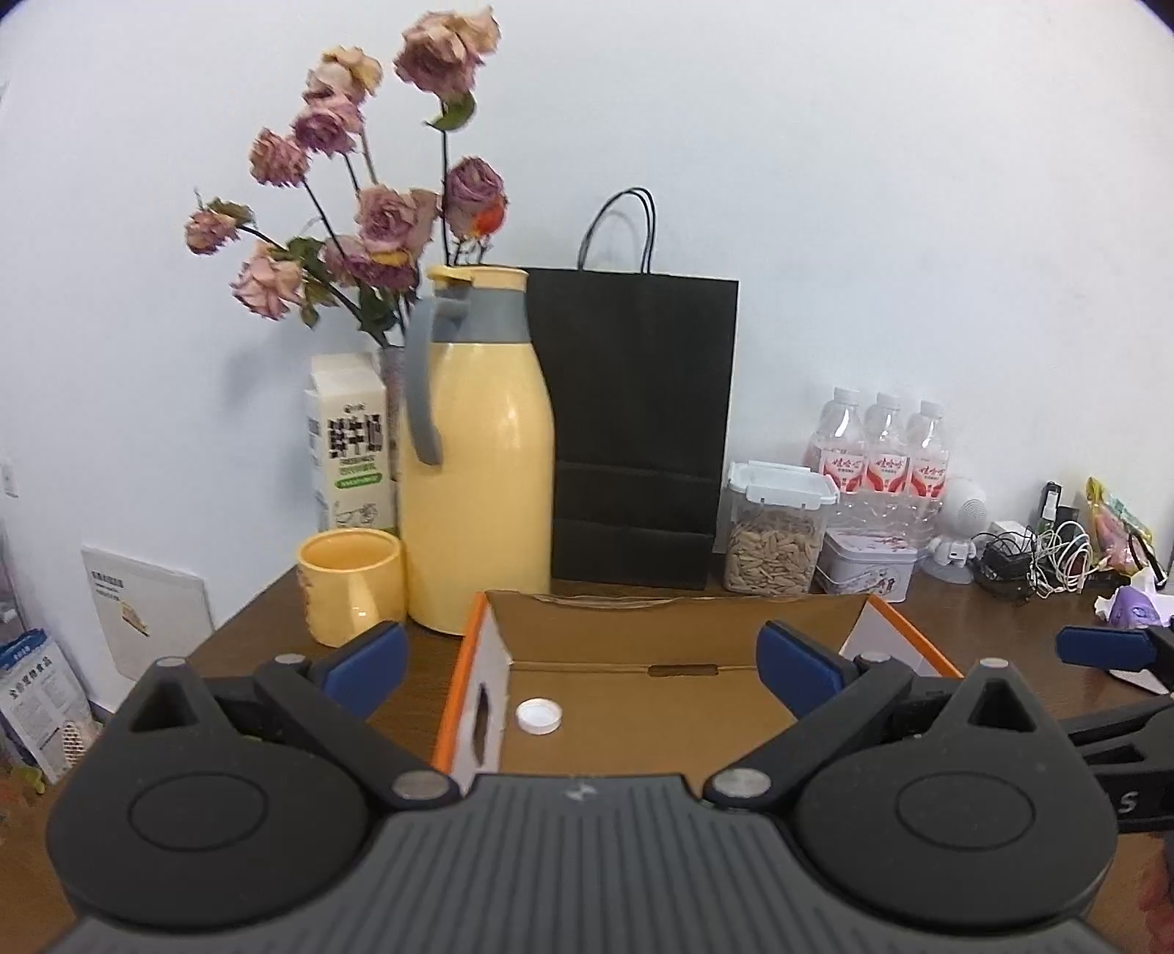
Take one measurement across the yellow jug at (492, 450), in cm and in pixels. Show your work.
Actual size ≈ 12.9 cm
Opposite edges: (400, 450), (553, 450)
Apparent size = 553 - 400 = 153 px
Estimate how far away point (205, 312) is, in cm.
66.1
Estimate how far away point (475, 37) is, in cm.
29.5
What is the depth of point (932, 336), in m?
0.587
